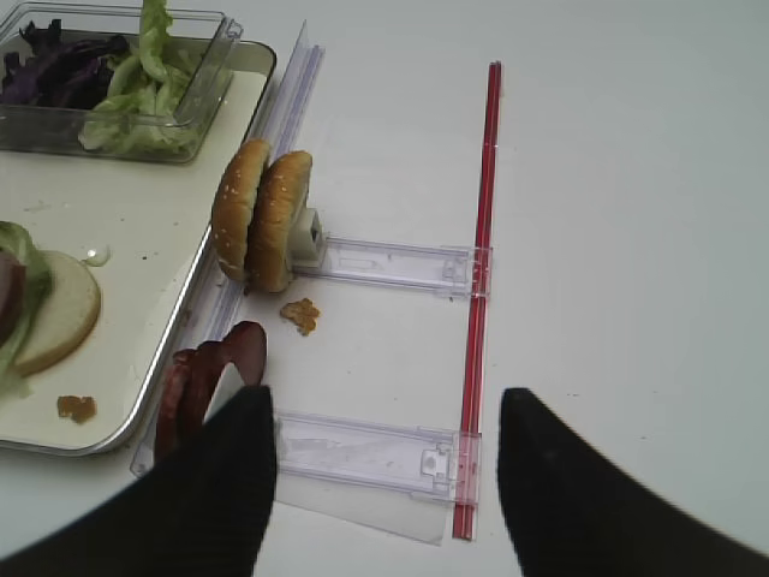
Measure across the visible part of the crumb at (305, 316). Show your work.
True span ~ 2.3 cm
Endpoints: (289, 303), (315, 324)
Span in the image = sqrt((315 - 289)**2 + (324 - 303)**2) = 33 px
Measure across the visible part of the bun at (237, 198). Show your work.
True span ~ 7.6 cm
Endpoints: (223, 270), (249, 140)
Span in the image = sqrt((249 - 223)**2 + (270 - 140)**2) = 133 px
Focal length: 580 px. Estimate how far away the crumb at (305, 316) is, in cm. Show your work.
Distance = focal length * true span / span in the image = 580 * 2.3 / 33 = 40.4 cm
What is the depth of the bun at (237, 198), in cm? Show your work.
Distance = focal length * true span / span in the image = 580 * 7.6 / 133 = 33.1 cm
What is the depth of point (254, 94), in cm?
50.5
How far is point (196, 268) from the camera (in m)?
0.380
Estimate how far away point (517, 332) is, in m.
0.373
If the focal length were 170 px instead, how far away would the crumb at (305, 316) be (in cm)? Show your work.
Distance = focal length * true span / span in the image = 170 * 2.3 / 33 = 11.8 cm
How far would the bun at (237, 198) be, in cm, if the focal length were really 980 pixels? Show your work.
Distance = focal length * true span / span in the image = 980 * 7.6 / 133 = 56.0 cm
